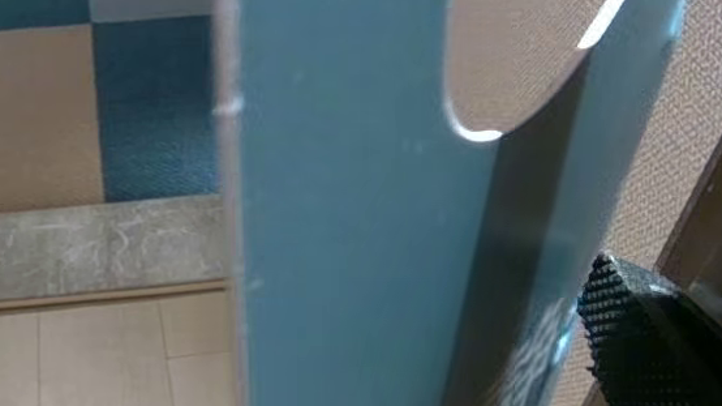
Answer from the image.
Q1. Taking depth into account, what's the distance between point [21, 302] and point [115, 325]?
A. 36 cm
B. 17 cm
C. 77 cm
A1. B. 17 cm

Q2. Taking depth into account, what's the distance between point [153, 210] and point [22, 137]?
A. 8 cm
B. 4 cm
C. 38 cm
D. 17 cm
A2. C. 38 cm

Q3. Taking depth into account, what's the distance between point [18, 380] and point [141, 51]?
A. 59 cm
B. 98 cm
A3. B. 98 cm

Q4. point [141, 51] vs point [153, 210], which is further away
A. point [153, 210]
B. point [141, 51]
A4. B. point [141, 51]

